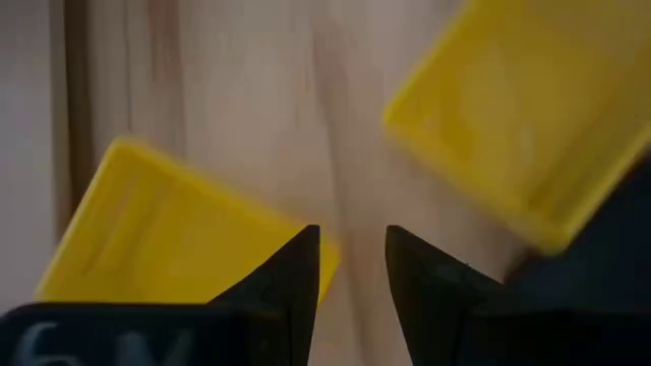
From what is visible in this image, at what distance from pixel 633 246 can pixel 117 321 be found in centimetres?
27.7

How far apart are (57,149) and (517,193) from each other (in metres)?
0.33

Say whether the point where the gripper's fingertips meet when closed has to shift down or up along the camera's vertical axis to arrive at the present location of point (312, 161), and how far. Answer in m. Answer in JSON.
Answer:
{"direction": "up", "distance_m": 0.039}

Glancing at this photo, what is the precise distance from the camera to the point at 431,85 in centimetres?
24.2

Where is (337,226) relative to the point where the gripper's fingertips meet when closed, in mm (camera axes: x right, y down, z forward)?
(-3, 12, 143)

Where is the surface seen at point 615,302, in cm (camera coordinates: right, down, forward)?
(19.0, 7.7, 21.5)

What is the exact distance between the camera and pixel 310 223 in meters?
0.26

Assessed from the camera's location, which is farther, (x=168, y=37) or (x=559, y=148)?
(x=168, y=37)

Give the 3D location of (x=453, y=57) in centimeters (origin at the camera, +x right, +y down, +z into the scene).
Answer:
(9.2, -9.4, 24.0)

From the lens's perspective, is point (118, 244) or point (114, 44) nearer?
point (118, 244)

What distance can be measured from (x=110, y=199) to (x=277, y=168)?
0.382ft

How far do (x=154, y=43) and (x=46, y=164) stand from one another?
137 millimetres

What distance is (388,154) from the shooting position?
0.843ft

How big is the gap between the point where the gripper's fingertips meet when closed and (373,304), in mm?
146

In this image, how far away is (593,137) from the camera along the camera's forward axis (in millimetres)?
216

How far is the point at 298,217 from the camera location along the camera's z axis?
0.843 feet

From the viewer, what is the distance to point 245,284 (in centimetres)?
6.7

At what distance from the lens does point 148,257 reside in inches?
9.81

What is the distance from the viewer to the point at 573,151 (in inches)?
8.56

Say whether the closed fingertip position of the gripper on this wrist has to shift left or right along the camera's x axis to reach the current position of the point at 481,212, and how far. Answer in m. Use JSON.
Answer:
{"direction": "right", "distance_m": 0.102}

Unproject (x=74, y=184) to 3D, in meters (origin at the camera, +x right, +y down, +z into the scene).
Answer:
(-0.201, -0.001, 0.259)

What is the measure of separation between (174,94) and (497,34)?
0.27 meters

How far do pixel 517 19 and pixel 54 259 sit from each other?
353 mm

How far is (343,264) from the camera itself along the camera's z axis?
0.24 meters

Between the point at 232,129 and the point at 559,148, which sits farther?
the point at 232,129
